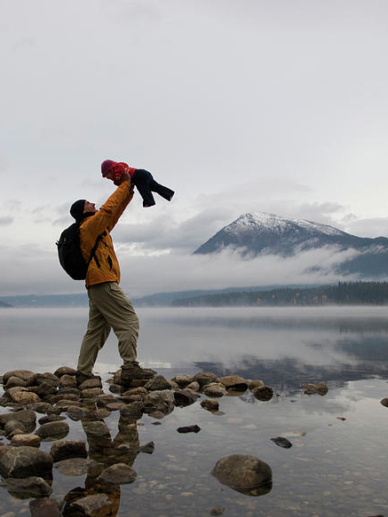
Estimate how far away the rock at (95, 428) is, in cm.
694.5
